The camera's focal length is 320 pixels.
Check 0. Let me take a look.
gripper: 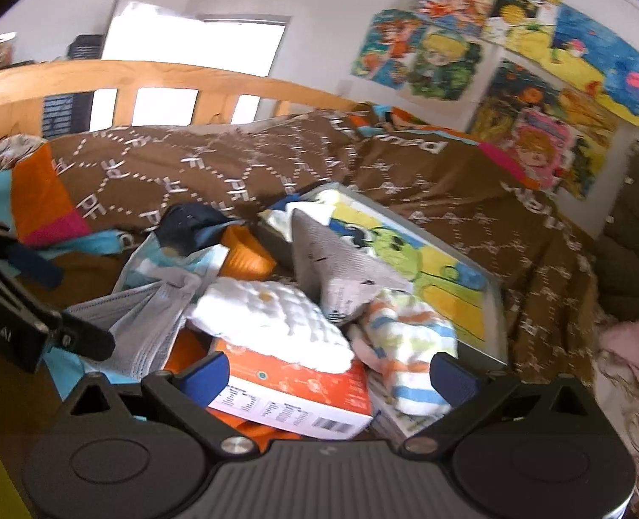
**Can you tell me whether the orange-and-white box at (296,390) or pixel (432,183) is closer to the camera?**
The orange-and-white box at (296,390) is in front.

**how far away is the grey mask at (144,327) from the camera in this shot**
I'd estimate 18.0 cm.

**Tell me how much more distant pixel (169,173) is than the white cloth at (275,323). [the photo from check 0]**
Estimated 13.7 cm.

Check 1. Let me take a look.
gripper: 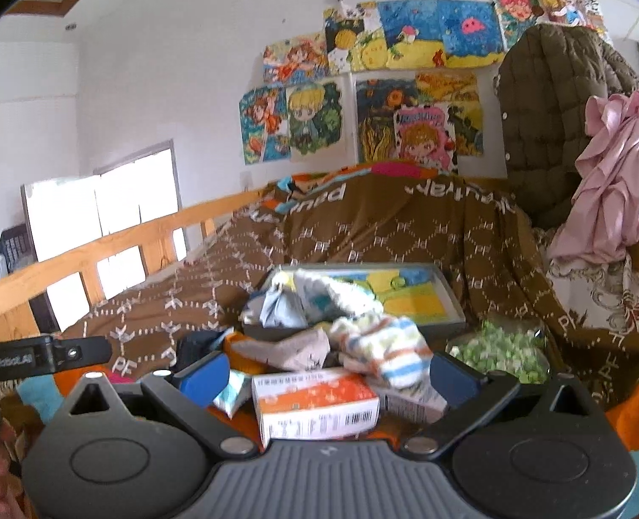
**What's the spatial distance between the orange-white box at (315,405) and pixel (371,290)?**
37.4 cm or so.

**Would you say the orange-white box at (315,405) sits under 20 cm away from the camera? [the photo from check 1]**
no

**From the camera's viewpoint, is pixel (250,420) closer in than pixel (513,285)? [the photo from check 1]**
yes

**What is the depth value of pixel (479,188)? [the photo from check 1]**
Roughly 83.1 cm.

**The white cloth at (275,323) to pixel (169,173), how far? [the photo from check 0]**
I'd say 25.6 cm.

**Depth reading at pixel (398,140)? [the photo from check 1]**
121.3 cm from the camera.

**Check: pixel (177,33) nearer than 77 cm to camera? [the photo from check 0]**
no

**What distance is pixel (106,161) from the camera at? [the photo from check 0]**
It's 30.1 cm away.

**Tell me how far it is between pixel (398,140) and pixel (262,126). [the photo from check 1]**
Straight line: 63.8 cm.

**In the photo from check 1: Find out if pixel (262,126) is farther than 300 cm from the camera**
no

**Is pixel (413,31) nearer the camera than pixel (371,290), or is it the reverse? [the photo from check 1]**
Pixel (371,290) is nearer the lens.

